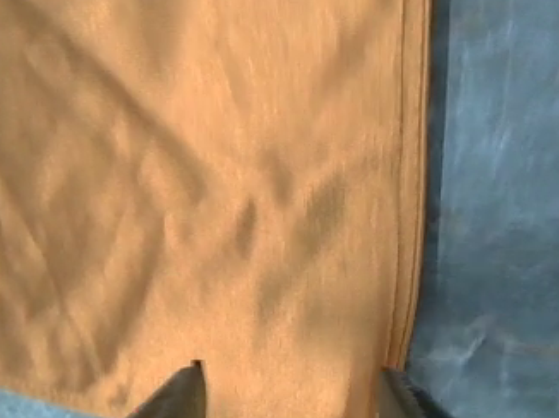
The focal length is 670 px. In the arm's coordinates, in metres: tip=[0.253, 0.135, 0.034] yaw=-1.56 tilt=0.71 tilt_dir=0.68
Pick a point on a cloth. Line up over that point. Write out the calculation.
Cloth: pixel (91, 127)
Going straight down, the gripper lands at: (337, 346)
Error right in the image ≈ -0.073 m
Error up in the image ≈ 0.052 m
Image right, in the arm's axes = (cos(yaw), sin(yaw)) = (cos(-1.56), sin(-1.56)) = (0.011, -1.000)
Image up, in the arm's axes = (-sin(yaw), cos(yaw)) = (1.000, 0.011)
Move = error right · image right + error up · image up = -0.073 · (0.011, -1.000) + 0.052 · (1.000, 0.011) = (0.051, 0.074) m
New position = tip + move = (0.253, 0.135) + (0.051, 0.074) = (0.304, 0.209) m
Distance to move = √(0.051² + 0.074²) = 0.090 m
Already lined up (within 0.02 m)? 0.090 ≥ 0.02, so no
